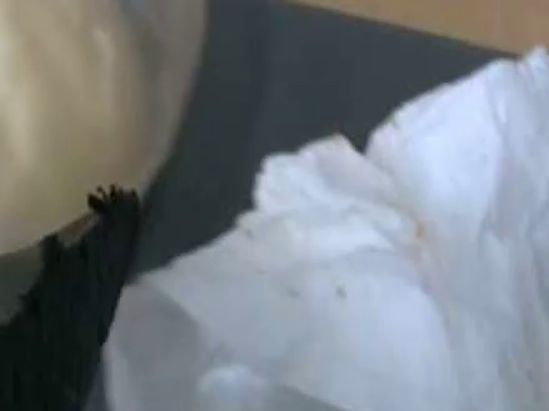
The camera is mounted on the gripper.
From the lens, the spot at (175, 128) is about 0.14m away.
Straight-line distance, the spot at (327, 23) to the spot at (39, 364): 0.12m.
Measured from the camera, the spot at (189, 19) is 0.15m away.
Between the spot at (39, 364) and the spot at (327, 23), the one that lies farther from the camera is the spot at (327, 23).
